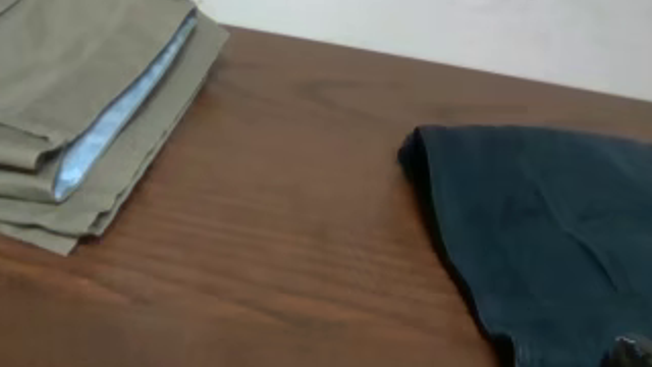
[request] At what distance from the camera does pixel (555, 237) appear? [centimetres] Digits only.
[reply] 41.5
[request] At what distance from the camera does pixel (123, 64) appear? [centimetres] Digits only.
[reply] 41.5
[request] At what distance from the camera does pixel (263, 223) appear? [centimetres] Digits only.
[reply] 38.2
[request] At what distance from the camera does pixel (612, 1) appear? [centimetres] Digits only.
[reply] 59.7
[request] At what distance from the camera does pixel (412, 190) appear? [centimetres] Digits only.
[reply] 44.3
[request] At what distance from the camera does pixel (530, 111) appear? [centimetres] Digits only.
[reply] 58.5
